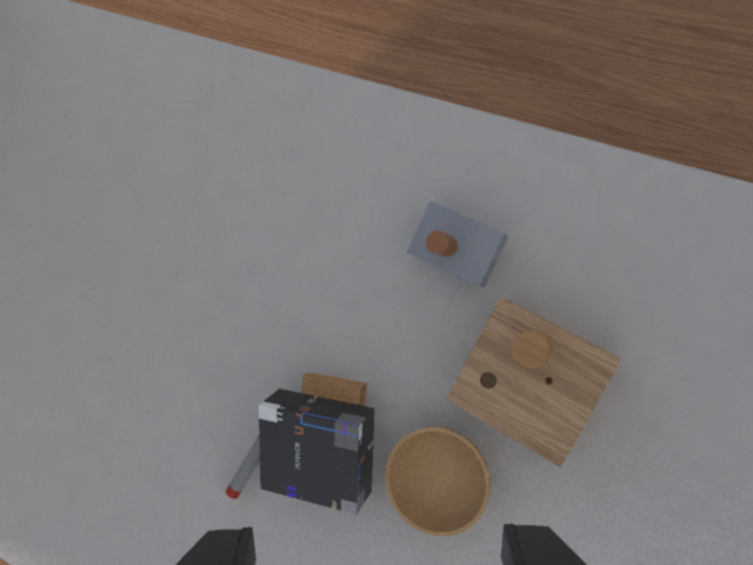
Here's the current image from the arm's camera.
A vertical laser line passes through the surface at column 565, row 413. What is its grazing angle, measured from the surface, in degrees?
90°
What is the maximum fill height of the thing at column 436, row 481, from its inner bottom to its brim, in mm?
20 mm
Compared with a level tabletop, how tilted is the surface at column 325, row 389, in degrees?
0°
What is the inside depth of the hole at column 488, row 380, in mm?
13 mm
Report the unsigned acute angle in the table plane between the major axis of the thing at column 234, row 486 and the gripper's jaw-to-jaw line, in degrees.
57°
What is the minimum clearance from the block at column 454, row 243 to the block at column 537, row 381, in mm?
20 mm
